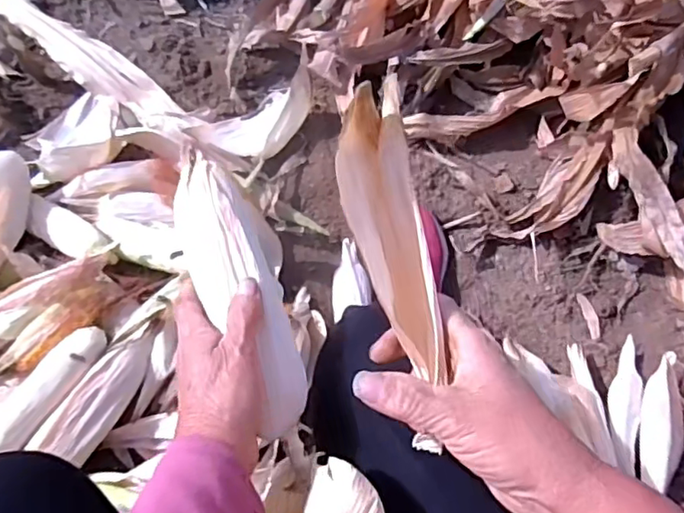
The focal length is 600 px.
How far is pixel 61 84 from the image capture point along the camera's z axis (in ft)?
3.891

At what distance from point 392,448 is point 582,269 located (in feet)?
1.998

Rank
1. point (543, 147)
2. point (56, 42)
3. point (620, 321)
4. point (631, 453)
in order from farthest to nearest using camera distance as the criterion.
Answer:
point (56, 42)
point (543, 147)
point (620, 321)
point (631, 453)

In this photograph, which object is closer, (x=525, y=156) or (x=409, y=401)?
(x=409, y=401)

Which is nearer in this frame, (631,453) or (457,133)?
(631,453)

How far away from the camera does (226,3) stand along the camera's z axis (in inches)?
47.35

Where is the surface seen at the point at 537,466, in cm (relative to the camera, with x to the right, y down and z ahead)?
(9.9, 10.4, 29.7)

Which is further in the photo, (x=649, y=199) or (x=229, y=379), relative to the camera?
(x=649, y=199)

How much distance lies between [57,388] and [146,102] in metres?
0.563

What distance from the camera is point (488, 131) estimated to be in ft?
3.376

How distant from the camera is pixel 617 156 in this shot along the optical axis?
34.64 inches

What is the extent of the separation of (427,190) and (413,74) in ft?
0.692

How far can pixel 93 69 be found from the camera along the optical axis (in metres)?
1.131

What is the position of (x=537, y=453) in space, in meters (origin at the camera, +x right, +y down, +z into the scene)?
(0.099, 0.098, 0.297)

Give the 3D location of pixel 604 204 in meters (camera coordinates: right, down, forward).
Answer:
(0.458, -0.092, 0.995)

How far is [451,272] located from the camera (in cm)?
94.7

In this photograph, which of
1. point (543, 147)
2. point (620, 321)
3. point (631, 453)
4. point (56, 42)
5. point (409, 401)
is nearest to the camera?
point (409, 401)

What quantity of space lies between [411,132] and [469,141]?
5.02 inches

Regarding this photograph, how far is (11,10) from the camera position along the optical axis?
120.3 centimetres

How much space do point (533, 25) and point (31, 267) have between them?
2.710 ft

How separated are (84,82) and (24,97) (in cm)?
13.4

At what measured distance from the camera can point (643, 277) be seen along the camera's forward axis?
3.099ft

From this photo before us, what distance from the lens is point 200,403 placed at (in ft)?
1.250
